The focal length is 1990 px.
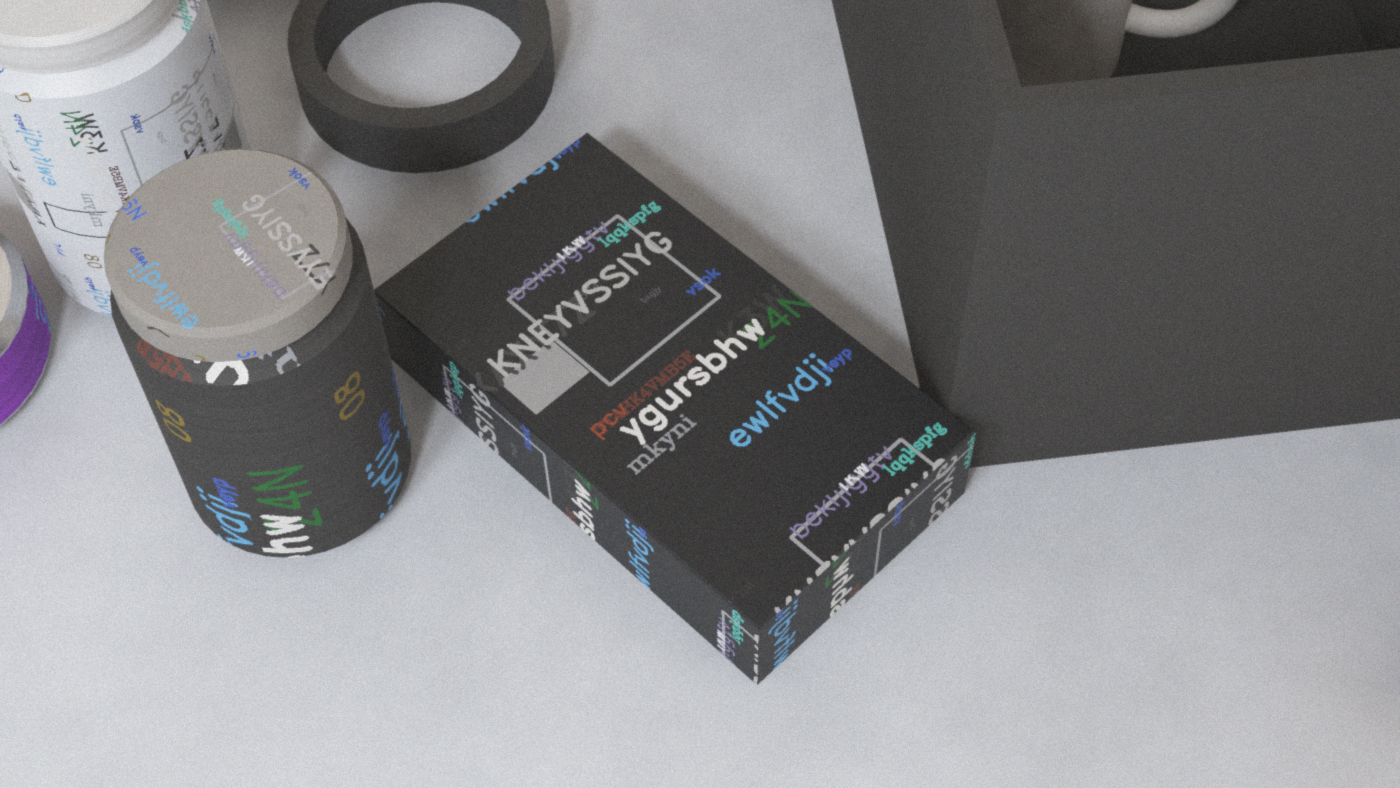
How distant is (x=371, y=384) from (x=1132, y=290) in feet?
0.73

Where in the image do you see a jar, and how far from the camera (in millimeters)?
[260, 350], 535 millimeters

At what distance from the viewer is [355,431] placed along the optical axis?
58.4cm

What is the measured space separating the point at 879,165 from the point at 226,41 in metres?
0.26

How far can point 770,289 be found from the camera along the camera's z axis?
2.085 feet

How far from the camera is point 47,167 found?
0.61 meters

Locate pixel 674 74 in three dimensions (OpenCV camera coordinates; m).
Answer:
(-0.009, -0.119, 0.739)

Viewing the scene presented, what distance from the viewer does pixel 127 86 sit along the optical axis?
58.6cm

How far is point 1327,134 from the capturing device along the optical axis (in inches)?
20.59

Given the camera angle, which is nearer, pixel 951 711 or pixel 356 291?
pixel 356 291

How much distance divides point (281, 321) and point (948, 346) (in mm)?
199

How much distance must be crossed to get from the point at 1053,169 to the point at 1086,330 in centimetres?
7.8

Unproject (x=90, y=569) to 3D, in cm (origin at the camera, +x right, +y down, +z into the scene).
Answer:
(-19.1, 5.5, 62.4)

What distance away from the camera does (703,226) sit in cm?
65.0

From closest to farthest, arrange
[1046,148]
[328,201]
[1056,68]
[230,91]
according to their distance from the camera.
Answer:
[1046,148] < [328,201] < [230,91] < [1056,68]

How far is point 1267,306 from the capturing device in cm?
58.6

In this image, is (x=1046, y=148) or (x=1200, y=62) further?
(x=1200, y=62)

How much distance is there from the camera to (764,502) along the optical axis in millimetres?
591
